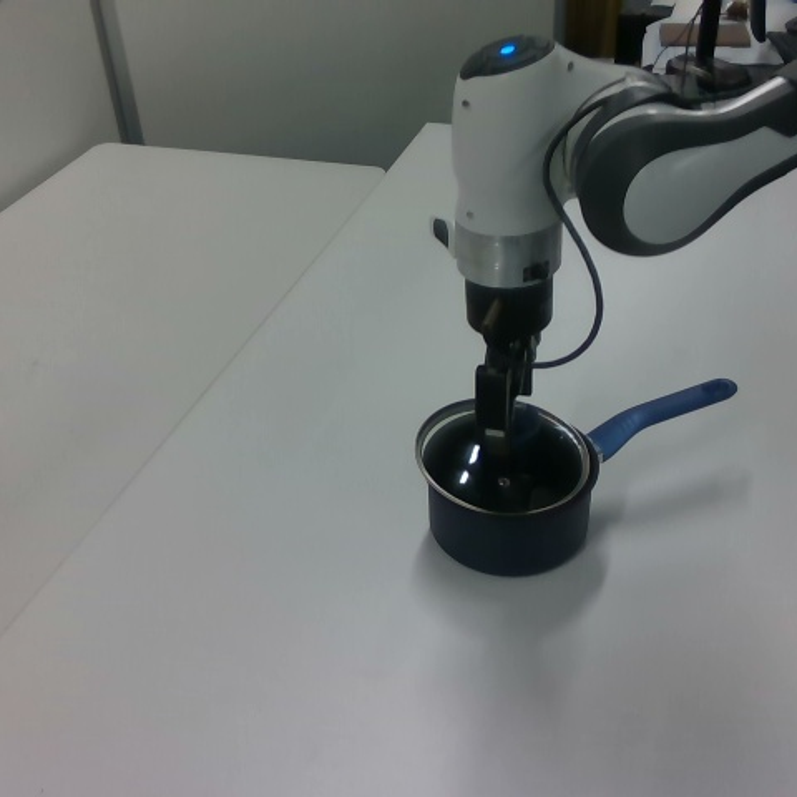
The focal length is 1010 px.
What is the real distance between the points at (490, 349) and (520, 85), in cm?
22.9
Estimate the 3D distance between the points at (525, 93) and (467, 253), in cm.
14.0
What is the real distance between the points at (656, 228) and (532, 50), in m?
0.160
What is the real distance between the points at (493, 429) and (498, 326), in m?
0.089
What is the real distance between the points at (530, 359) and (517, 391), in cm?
8.1
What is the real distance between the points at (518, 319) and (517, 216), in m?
0.096
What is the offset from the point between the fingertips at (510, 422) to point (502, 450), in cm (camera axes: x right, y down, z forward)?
-1.5, 2.4, -5.1
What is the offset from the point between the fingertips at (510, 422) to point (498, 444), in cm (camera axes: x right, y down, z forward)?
-1.8, 1.8, -5.4
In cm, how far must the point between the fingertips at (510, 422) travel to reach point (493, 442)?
6.0
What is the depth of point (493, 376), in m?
0.840
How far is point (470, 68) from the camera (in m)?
0.743
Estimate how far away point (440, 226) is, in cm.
87.2
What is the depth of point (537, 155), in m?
0.751
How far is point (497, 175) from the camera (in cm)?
75.8
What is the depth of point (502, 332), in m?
0.847
